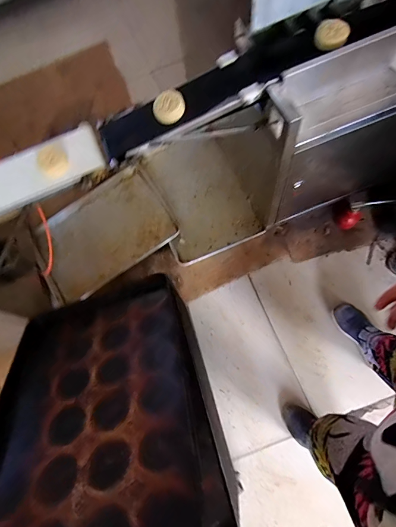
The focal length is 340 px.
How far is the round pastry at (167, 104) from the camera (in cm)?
79.0
